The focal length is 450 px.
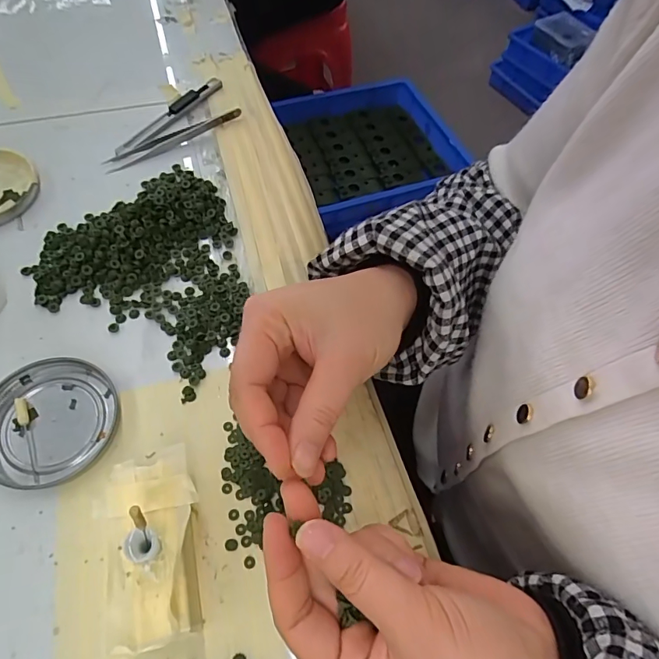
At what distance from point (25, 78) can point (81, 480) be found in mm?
517

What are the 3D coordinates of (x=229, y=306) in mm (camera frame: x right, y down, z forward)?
(-71, -16, 312)

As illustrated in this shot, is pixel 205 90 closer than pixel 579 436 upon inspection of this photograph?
No

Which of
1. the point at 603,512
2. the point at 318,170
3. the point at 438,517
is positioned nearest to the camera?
the point at 603,512

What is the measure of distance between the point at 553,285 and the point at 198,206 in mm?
252

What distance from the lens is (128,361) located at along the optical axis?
0.943ft

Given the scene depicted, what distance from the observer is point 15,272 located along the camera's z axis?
31.5 centimetres

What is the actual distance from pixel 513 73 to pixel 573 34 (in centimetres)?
20.3

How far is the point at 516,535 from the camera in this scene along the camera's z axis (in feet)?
0.913

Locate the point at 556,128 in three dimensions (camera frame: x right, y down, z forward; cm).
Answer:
(14.0, -12.4, 29.5)

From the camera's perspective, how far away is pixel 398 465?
27.0cm

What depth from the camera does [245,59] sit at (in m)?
0.468

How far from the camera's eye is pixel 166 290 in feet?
1.040

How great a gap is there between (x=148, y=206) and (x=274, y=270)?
10.8cm

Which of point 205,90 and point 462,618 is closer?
point 462,618

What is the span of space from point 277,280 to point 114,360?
124 mm

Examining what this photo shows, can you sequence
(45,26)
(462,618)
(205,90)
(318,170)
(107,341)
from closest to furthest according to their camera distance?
(462,618) < (107,341) < (205,90) < (45,26) < (318,170)

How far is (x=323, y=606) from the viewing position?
7.48 inches

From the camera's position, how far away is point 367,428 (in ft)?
0.909

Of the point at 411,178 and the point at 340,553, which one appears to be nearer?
the point at 340,553

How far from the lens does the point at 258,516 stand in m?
0.246

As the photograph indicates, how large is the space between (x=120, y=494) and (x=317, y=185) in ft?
3.020

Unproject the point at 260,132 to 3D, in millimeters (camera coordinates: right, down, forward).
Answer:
(-62, -173, 405)
